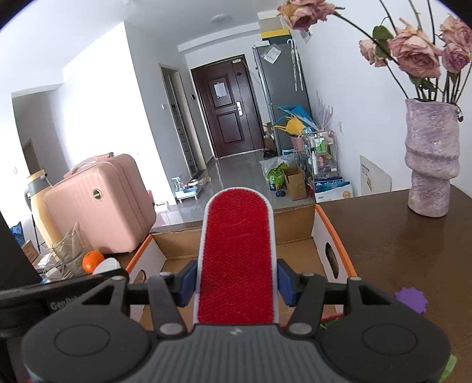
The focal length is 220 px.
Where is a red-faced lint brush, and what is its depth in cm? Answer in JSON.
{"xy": [237, 253], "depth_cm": 13.4}
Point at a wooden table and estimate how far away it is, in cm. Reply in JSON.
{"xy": [398, 236], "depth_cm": 33.2}
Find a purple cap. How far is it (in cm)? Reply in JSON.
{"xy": [411, 300], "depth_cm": 19.7}
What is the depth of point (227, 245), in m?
0.137
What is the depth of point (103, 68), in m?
2.058
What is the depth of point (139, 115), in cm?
238.1
